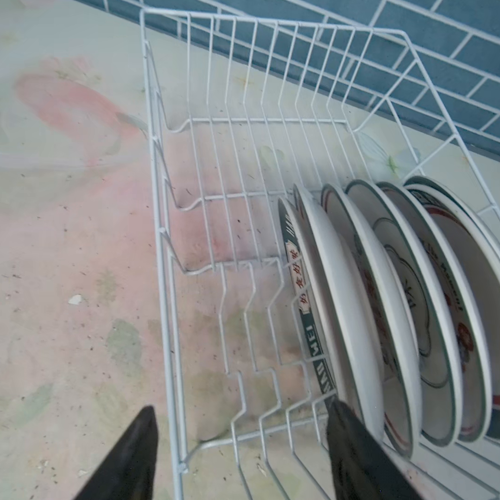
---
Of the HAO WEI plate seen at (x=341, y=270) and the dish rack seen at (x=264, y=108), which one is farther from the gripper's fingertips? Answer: dish rack
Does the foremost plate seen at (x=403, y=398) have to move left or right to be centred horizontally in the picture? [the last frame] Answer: left
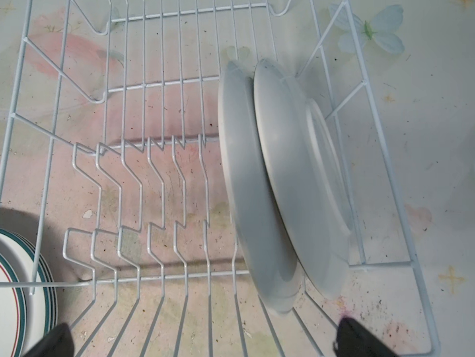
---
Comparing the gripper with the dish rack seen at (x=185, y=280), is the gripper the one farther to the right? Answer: Yes.
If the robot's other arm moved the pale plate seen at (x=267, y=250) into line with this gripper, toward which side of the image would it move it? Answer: left
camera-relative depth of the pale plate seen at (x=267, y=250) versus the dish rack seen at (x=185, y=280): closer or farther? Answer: closer
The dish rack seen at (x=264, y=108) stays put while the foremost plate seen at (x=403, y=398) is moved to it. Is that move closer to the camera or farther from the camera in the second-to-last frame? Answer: farther
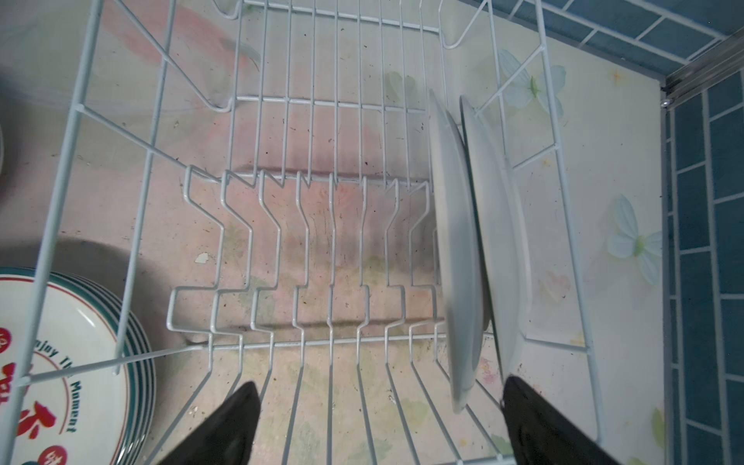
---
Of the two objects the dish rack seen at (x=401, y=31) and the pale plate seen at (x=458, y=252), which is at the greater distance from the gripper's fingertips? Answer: dish rack
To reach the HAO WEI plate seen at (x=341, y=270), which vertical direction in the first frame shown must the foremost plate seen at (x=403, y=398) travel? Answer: up
